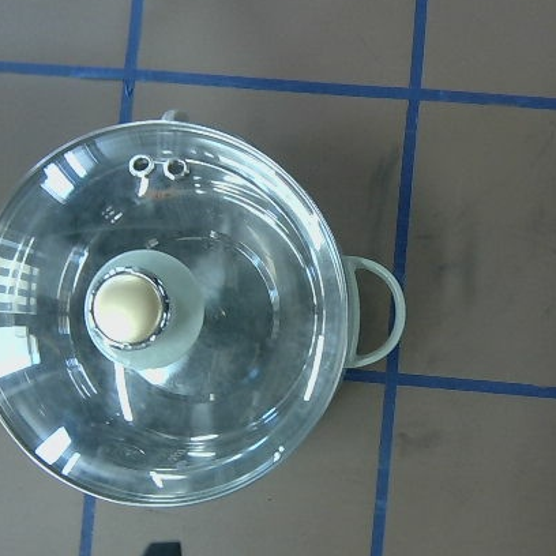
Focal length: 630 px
Distance and direction, both horizontal and vertical, from the gripper's aim to the lid knob seen at column 131, row 303, in mm? Answer: 114 millimetres left, then 50 millimetres up
How deep is the lid knob seen at column 131, row 303 relative to the fingertips, in the gripper's pointing direction, in mm? Answer: approx. 178 millimetres
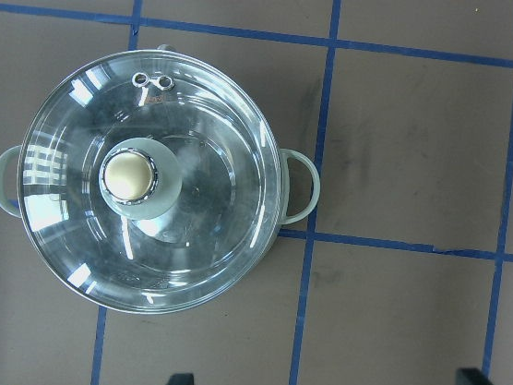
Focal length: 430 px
Distance and direction, both horizontal and vertical, from the gripper's aim to the lid knob seen at column 128, row 173, in mm? Answer: 136 millimetres left, then 80 millimetres up
How deep is the lid knob seen at column 128, row 173 relative to the fingertips, in the gripper's pointing direction, in mm? Answer: approx. 175 millimetres
